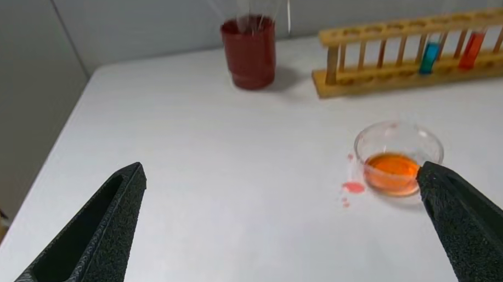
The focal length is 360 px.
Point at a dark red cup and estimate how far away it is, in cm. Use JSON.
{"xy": [250, 46], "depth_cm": 50.1}
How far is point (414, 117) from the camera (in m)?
0.453
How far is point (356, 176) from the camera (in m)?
0.393
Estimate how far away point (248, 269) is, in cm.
32.7
